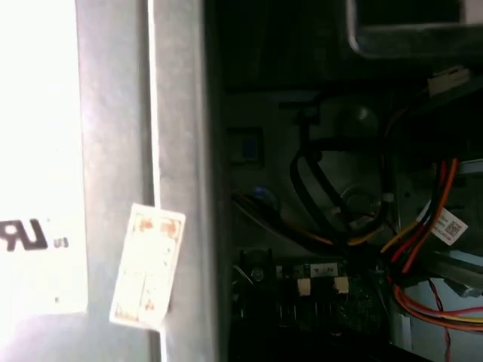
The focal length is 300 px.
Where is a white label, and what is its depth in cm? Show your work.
Location: (155, 229)
Edges: (135, 327), (159, 209)
Apparent span = √((159 − 135)² + (327 − 209)²) = 120 px
Physical span ≈ 1.5 cm
Distance = focal length × physical span ÷ apparent span = 300 × 1.5 ÷ 120 = 3.8 cm
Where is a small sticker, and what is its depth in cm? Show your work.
Location: (327, 269)
Edges: (310, 270), (337, 269)
Apparent span = √((337 − 310)² + (270 − 269)²) = 27 px
Physical span ≈ 1.6 cm
Distance = focal length × physical span ÷ apparent span = 300 × 1.6 ÷ 27 = 17.8 cm
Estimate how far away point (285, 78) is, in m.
0.175
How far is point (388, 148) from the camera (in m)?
0.123
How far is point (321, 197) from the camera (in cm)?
18.8
